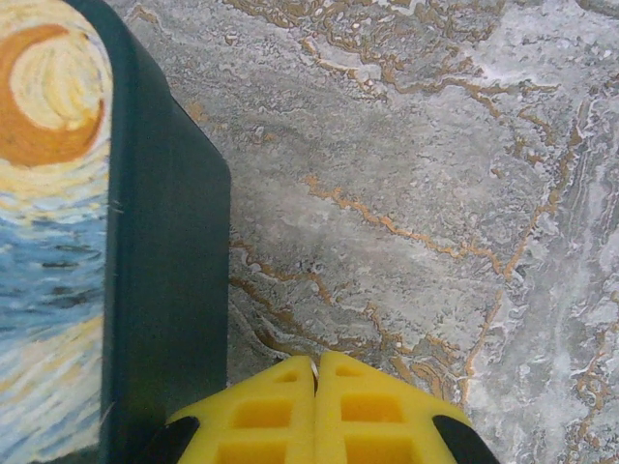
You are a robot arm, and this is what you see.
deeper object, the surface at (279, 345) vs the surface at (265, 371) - The surface at (279, 345)
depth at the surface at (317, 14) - 130 mm
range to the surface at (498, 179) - 126 mm
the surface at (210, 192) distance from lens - 96 mm
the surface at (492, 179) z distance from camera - 126 mm
